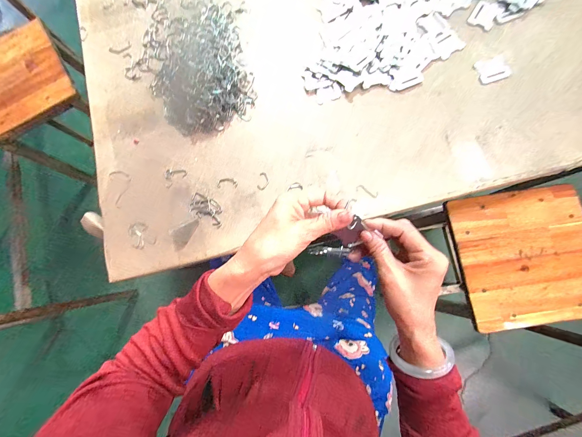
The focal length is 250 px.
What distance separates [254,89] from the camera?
1.543 ft

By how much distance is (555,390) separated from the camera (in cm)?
100.7

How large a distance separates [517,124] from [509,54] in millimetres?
140

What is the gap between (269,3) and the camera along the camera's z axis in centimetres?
50.6

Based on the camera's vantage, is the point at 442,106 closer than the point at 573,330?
Yes

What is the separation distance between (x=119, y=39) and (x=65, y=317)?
1342mm

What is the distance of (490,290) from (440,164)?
32.3 centimetres

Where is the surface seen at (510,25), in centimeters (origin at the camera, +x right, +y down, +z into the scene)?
(40.8, -35.8, 46.6)

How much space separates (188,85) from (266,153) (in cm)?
16.8

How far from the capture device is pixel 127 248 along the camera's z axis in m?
0.42

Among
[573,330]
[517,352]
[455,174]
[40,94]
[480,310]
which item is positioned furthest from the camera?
[517,352]

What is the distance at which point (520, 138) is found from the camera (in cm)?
42.9

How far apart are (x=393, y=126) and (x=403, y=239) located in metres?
0.28

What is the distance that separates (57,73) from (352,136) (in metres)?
0.85

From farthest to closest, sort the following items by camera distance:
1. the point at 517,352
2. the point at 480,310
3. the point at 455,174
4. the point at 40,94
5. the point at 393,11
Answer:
the point at 517,352
the point at 40,94
the point at 480,310
the point at 393,11
the point at 455,174

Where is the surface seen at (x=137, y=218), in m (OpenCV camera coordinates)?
(-0.267, -0.001, 0.436)

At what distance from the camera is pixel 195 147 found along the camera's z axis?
457 millimetres

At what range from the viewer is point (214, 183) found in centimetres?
44.2

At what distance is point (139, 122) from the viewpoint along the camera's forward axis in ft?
1.54

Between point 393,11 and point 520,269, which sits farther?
point 520,269

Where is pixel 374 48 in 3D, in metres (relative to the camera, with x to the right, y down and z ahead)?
(0.152, -0.309, 0.456)

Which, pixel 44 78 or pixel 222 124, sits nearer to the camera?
pixel 222 124

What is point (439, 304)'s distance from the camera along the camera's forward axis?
1017 mm
